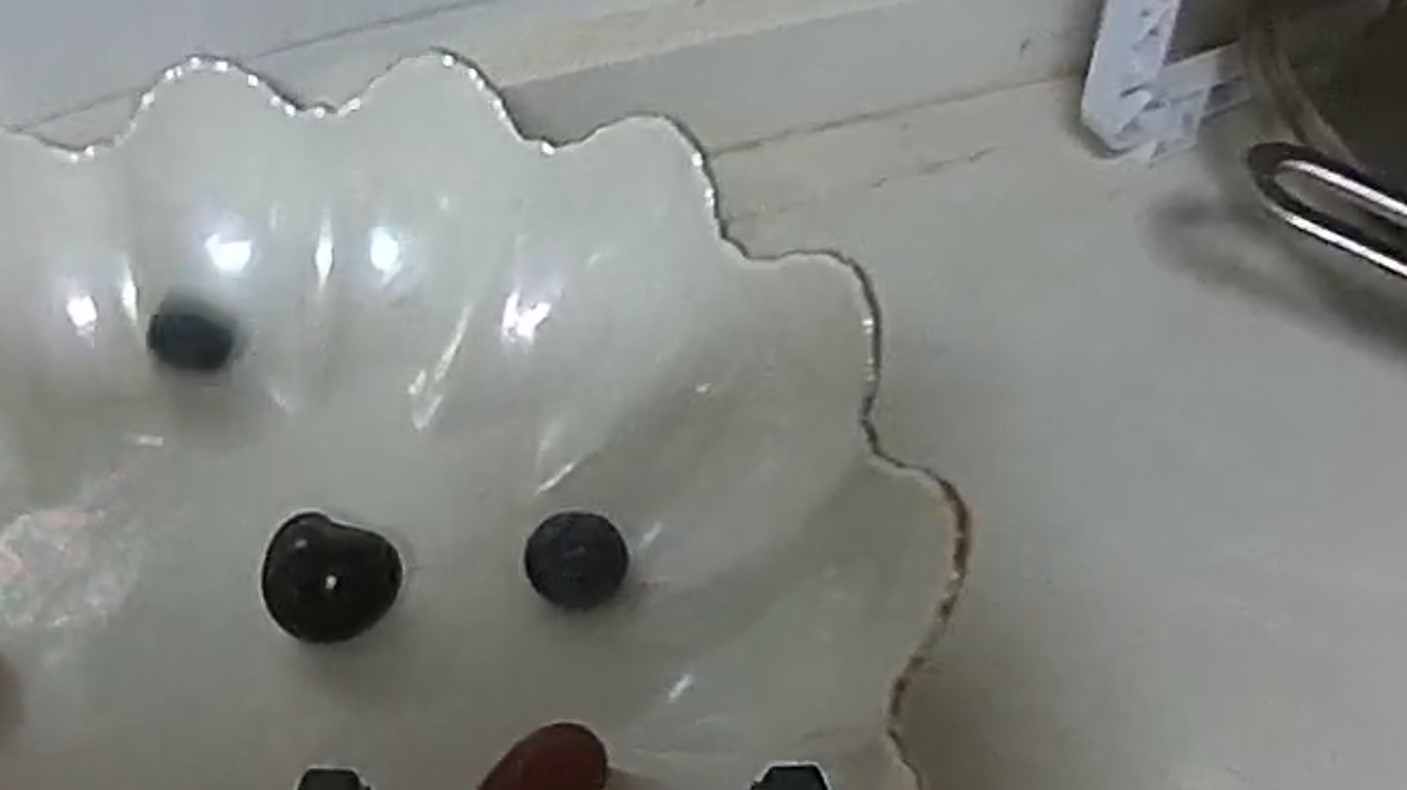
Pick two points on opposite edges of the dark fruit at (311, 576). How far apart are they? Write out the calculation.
Real size ≈ 2.9 cm
Opposite edges: (264, 560), (392, 605)
Apparent size = sqrt((392 - 264)^2 + (605 - 560)^2) = 136 px
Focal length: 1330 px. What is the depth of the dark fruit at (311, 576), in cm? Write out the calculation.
Distance = focal length * real size / apparent size = 1330 * 2.9 / 136 = 28.4 cm
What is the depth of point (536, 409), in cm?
31.2
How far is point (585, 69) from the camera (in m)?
0.363
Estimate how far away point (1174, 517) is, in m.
0.310
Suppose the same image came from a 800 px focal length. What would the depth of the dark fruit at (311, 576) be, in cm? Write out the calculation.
Distance = focal length * real size / apparent size = 800 * 2.9 / 136 = 17.1 cm
